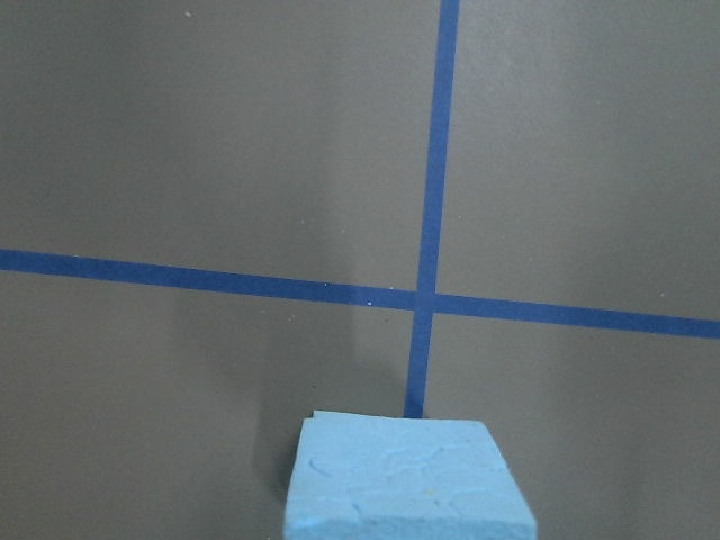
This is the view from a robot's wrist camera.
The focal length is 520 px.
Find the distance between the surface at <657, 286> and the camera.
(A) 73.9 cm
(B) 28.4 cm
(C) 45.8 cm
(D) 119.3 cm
(B)
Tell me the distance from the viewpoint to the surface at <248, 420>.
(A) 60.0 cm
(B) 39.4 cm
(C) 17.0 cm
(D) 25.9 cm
(D)
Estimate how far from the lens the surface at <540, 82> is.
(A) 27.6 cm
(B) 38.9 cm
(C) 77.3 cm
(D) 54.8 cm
(A)
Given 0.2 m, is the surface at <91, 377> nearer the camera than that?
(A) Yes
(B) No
(B)
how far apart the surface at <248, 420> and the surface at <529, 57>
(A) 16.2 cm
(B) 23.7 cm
(B)
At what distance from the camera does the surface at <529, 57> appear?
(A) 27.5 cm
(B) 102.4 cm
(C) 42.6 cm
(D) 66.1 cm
(A)
